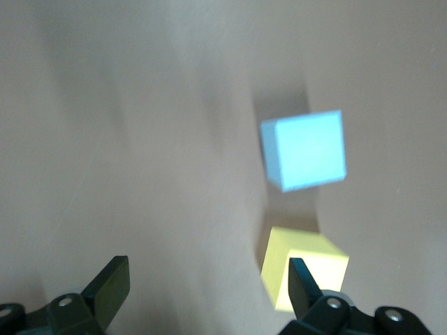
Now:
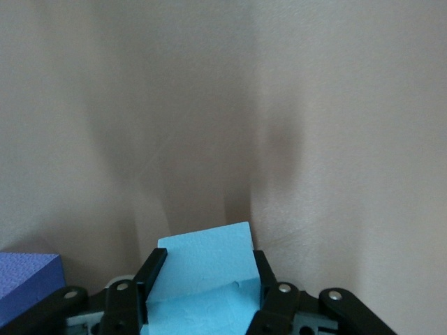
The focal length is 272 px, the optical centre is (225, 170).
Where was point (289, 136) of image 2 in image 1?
[136, 213]
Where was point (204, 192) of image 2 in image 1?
[89, 257]
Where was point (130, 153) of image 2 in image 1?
[31, 240]
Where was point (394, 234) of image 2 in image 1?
[213, 260]
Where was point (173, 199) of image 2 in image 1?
[68, 265]
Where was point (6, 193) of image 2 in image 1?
out of view
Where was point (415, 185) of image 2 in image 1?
[216, 230]
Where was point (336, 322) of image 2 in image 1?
on the gripper
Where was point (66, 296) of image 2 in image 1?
on the gripper
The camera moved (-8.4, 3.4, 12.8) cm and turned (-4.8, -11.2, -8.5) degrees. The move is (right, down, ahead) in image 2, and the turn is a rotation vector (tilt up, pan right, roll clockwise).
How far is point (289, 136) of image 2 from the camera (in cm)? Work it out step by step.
In image 1: (136, 213)
Lens distortion: small
With the camera's turn undone = (136, 213) rotated by (4.8, 11.2, 8.5) degrees = (189, 179)
Disparity in x = 189 - 289 = -100 px
Pixels from centre = 189 - 225 = -36 px
Depth = (focal length * move right - pixels from centre * move ahead) / disparity = (272 * (-8.4) - (-36) * 12.8) / (-100) = (-2284.8 - (-460.8)) / (-100) = -1824 / (-100) = 18.2 cm
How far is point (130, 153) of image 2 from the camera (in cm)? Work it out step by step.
In image 1: (31, 240)
Lens distortion: small
With the camera's turn undone = (31, 240) rotated by (4.8, 11.2, 8.5) degrees = (99, 188)
Disparity in y = 188 - 153 = 35 px
Pixels from centre = 188 - 170 = 18 px
Depth = (focal length * move down - pixels from centre * move ahead) / disparity = (272 * 3.4 - 18 * 12.8) / 35 = (924.8 - 230.4) / 35 = 694.4 / 35 = 19.8 cm
